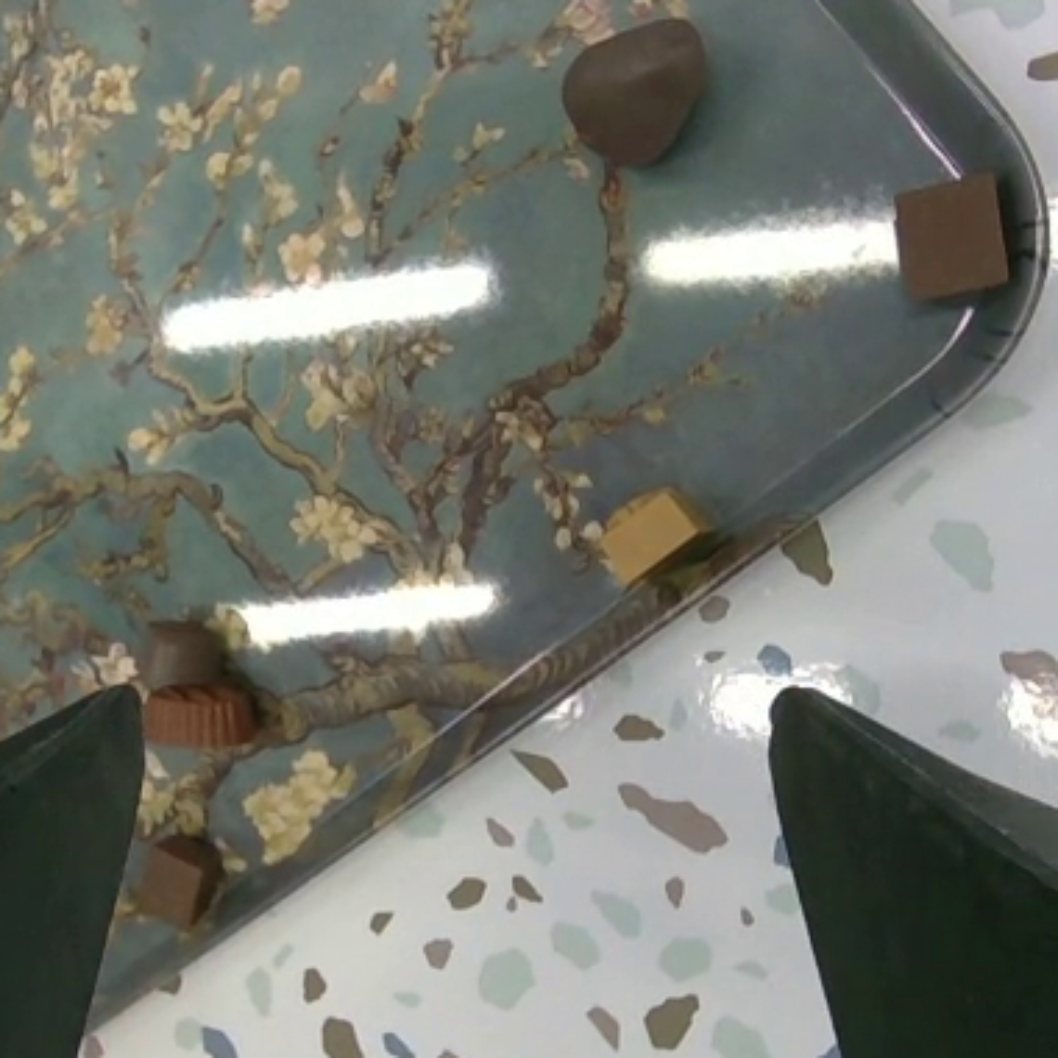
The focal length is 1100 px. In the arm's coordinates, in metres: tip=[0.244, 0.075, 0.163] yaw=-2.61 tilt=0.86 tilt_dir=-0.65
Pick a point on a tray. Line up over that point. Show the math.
Tray: pixel (174, 265)
Spot straight below the gripper: (675, 604)
Error right in the image ≈ -0.154 m
Error up in the image ≈ 0.093 m
Image right, in the arm's axes = (cos(yaw), sin(yaw)) = (cos(-2.61), sin(-2.61)) = (-0.862, -0.507)
Image up, in the arm's axes = (-sin(yaw), cos(yaw)) = (0.507, -0.862)
Move = error right × image right + error up × image up = -0.154 × (-0.862, -0.507) + 0.093 × (0.507, -0.862) = (0.180, -0.002) m
Target = tip + move = (0.244, 0.075) + (0.180, -0.002) = (0.424, 0.073) m
Length of the move = √(0.180² + (-0.002)²) = 0.180 m
Lined up before moving (within 0.02 m)? 0.180 ≥ 0.02, so no
